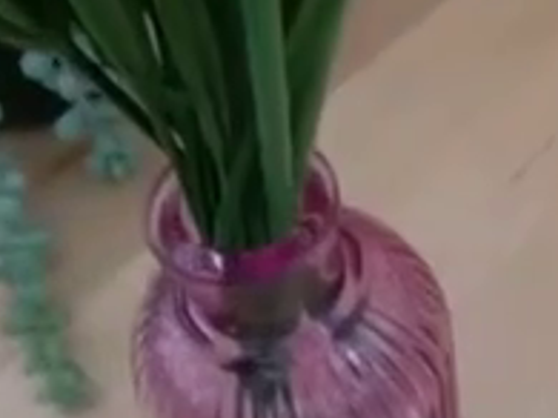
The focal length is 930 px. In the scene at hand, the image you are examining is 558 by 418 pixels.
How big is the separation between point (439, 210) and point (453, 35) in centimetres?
8.2

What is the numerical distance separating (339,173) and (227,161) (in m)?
0.19

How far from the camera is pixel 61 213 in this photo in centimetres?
32.6

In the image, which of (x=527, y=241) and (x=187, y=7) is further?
(x=527, y=241)

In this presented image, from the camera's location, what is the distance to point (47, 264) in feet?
1.02

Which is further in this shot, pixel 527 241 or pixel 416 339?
pixel 527 241

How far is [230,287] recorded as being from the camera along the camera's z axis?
149mm

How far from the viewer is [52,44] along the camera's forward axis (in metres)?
0.12

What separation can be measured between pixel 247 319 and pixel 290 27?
56 mm

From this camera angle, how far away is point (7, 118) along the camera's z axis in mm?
327

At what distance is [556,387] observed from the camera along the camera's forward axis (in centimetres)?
25.3

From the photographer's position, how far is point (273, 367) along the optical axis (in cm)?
16.4

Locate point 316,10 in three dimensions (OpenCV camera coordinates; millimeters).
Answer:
(5, -23, 115)

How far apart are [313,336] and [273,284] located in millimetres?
18

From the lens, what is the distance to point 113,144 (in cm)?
31.6

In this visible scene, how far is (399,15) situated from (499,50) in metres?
0.04

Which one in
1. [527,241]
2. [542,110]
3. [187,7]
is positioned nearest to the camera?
[187,7]

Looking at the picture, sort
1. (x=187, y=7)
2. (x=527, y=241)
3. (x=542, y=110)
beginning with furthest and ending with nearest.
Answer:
1. (x=542, y=110)
2. (x=527, y=241)
3. (x=187, y=7)

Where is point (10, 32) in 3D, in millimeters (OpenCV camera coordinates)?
(-30, -20, 121)

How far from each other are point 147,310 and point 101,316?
4.78 inches

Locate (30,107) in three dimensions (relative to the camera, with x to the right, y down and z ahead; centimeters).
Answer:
(-7.3, -3.0, 31.7)

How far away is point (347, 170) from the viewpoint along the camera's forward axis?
12.53 inches
